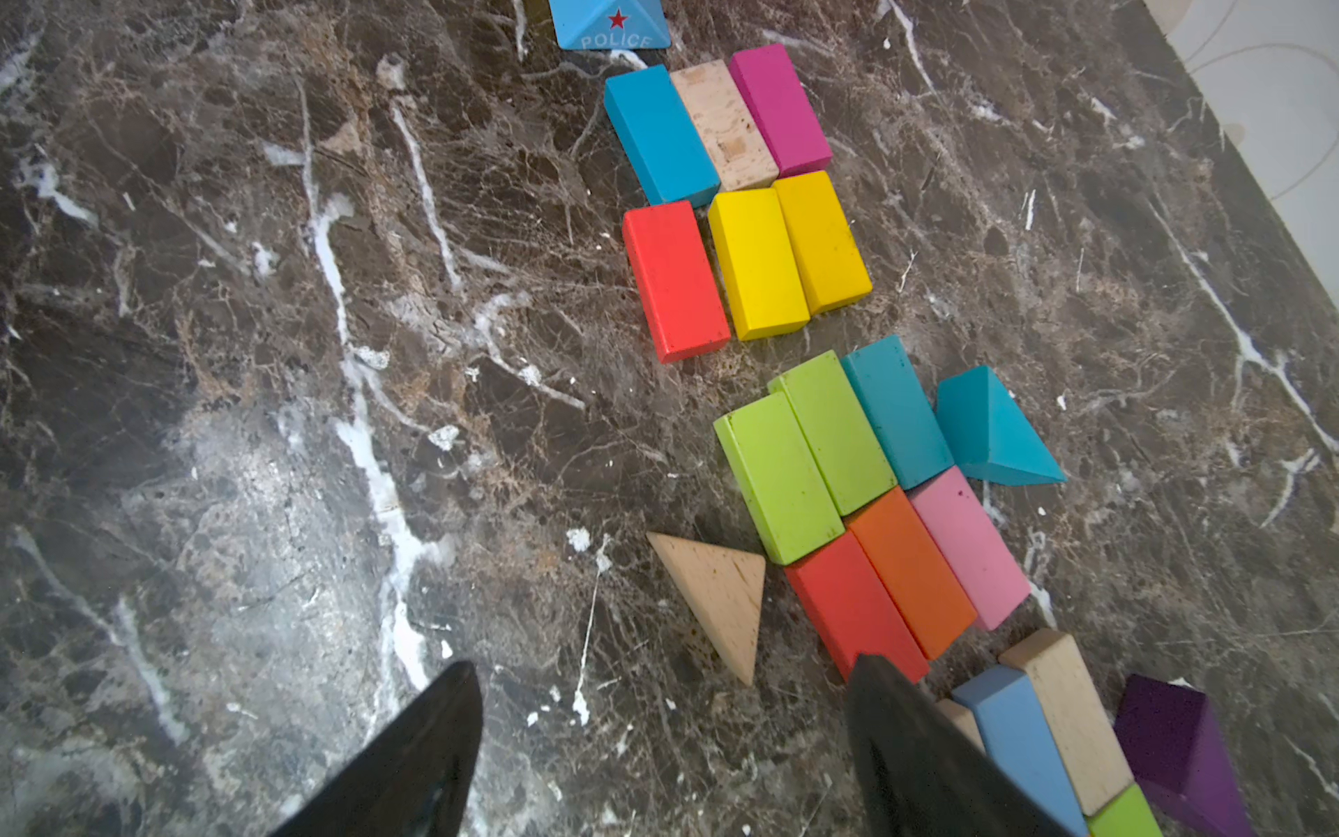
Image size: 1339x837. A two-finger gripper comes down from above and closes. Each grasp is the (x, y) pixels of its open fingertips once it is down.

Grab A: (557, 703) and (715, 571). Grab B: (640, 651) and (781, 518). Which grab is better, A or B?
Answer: B

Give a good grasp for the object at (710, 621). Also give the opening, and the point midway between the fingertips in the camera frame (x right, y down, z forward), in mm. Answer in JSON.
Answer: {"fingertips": [[661, 624], [761, 536]], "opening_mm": 51, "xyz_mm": [18, 60, 184]}

